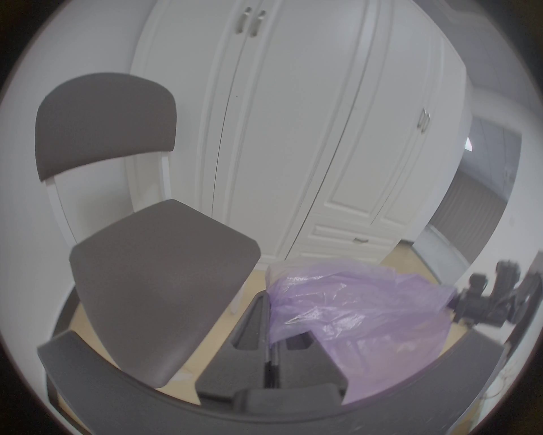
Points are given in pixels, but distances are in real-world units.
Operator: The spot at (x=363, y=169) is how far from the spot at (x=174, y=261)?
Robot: 70.4 cm
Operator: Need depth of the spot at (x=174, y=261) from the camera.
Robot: 26.3 cm
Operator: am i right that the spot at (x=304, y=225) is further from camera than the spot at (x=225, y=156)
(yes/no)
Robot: yes
